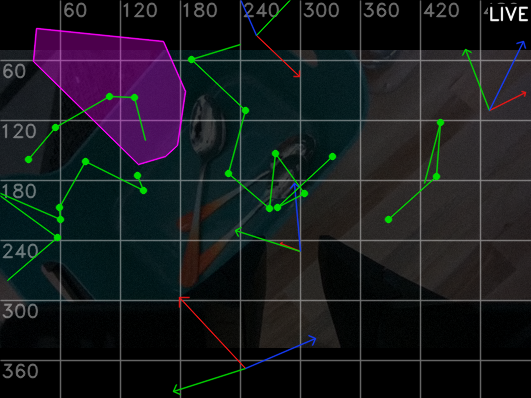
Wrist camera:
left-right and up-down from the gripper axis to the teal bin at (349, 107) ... Right: 0.048 meters and up: 0.053 meters
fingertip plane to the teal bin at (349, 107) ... 0.109 meters
